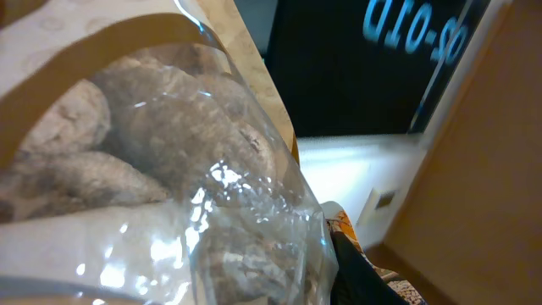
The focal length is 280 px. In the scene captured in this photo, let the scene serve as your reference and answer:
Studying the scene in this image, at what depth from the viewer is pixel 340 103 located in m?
0.557

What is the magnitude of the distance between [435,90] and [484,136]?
18.2cm

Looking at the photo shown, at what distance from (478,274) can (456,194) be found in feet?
0.738

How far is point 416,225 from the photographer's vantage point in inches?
34.63

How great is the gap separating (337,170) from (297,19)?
1.004ft

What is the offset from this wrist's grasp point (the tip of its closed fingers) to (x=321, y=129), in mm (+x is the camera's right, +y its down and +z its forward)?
(101, -82, 461)

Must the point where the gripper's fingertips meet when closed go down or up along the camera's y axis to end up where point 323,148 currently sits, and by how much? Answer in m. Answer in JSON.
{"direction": "up", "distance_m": 0.043}

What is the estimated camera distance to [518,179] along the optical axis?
0.681m

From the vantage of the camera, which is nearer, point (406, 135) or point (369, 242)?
point (406, 135)

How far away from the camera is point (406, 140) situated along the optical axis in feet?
2.449

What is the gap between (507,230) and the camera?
2.298 feet

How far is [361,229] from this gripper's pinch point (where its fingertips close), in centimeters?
73.8

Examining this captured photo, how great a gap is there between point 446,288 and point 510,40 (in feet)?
2.314

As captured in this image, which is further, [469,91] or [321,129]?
[469,91]

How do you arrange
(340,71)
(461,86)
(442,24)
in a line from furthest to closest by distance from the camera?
(461,86), (442,24), (340,71)

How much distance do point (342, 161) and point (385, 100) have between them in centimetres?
18.9

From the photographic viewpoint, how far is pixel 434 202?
2.739 ft

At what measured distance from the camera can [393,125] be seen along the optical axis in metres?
0.697

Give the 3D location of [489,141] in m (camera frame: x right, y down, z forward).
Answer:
(0.580, -0.030, 0.724)

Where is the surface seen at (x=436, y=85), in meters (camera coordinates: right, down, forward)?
(0.439, -0.181, 0.727)

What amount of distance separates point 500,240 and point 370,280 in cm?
88.6

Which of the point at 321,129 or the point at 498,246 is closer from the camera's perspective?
the point at 321,129

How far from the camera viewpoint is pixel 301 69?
0.471m

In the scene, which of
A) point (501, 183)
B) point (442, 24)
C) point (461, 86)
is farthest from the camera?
point (461, 86)

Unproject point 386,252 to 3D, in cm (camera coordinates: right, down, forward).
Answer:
(38.2, 32.9, 91.0)

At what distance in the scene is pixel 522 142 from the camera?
0.673 metres
